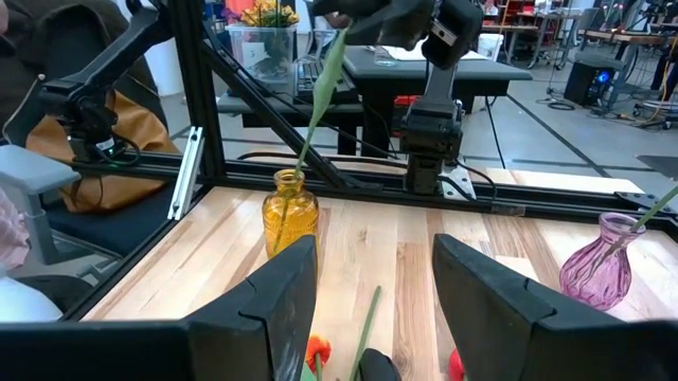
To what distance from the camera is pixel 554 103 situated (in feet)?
14.661

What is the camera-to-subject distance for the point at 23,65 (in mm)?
919

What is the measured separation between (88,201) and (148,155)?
0.463 meters

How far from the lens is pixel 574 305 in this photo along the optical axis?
0.207 ft

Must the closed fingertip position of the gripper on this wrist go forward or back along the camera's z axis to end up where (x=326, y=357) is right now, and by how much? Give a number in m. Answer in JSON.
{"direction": "forward", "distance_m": 0.195}

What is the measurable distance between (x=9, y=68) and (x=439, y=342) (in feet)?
4.007

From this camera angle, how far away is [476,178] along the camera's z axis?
0.639 metres

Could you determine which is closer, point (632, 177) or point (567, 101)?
point (632, 177)

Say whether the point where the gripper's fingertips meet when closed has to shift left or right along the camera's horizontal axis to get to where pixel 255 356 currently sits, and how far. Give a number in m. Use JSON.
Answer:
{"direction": "left", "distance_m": 0.024}

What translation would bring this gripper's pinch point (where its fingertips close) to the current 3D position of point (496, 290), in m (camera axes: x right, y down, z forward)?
(0.020, 0.001, -0.040)

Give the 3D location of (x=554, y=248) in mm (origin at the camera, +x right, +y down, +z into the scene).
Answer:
(295, 78, 476)

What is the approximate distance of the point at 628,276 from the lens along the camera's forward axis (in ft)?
1.156

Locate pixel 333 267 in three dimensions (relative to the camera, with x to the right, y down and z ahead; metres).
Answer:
(-0.014, 0.095, 0.435)

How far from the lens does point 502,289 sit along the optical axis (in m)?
0.069

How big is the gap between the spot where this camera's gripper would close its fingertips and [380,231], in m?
0.402

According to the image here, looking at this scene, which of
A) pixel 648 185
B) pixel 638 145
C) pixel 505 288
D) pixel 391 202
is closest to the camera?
pixel 505 288

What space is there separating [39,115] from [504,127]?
374.5cm

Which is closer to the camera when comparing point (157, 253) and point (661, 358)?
point (661, 358)

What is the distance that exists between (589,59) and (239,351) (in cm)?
564.3

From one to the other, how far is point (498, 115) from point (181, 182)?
414.3 centimetres

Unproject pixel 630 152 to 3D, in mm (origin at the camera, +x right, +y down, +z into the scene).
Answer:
(2564, -353, 3023)

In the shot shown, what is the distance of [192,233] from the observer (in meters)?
0.492

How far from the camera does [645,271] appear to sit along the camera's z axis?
43.8 centimetres

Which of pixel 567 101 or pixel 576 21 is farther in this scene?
pixel 576 21

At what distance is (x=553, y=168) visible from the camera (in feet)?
8.969

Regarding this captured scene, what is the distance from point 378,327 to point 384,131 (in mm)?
593

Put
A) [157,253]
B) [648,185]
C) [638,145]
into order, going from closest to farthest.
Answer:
1. [157,253]
2. [648,185]
3. [638,145]
